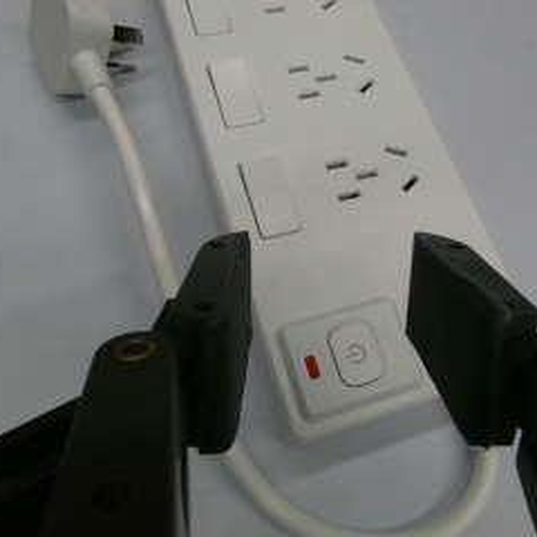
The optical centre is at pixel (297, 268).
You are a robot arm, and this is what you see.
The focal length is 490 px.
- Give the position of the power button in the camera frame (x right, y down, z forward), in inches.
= 0.7, 0.9, 5.7
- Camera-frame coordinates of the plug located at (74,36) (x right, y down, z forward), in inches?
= -3.1, -3.2, 6.7
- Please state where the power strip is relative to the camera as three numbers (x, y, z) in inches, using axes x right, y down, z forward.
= 0.5, -1.4, 6.7
